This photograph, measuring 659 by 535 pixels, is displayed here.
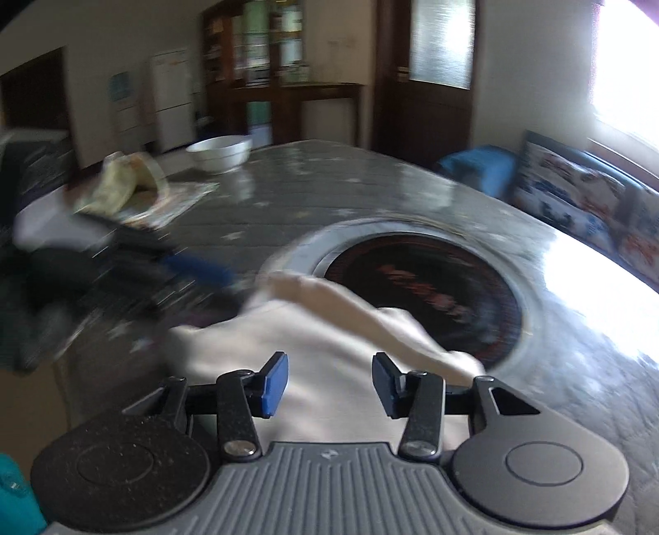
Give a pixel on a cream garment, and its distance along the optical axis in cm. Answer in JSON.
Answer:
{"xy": [329, 329], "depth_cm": 23.7}

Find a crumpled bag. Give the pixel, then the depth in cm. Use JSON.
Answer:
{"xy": [123, 181], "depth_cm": 42.5}

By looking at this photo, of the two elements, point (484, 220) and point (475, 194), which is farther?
point (475, 194)

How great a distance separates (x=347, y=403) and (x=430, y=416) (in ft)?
0.432

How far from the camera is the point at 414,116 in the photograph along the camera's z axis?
6.812ft

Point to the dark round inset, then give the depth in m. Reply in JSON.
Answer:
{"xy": [428, 284], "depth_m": 0.318}

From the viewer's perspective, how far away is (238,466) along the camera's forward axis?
0.159 feet

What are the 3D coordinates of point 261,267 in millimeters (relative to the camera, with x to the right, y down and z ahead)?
(-76, -20, 330)

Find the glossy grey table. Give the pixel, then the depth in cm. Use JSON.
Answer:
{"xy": [288, 198], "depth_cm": 47.0}

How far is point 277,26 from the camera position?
2.359 metres

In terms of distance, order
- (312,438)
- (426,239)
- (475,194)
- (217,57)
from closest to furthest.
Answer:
(312,438), (426,239), (475,194), (217,57)

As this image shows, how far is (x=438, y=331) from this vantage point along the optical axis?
267 millimetres

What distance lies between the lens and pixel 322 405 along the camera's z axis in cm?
18.9

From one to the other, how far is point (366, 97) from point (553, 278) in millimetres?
2327

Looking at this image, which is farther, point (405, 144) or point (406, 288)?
point (405, 144)

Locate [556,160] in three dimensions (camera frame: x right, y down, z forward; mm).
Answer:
(1191, -661, 1176)

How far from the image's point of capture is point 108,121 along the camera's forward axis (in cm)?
284.1

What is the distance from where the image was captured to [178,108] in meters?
3.266

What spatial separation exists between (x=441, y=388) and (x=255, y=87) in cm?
251.6

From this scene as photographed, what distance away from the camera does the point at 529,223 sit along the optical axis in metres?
0.440

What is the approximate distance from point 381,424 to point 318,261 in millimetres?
206
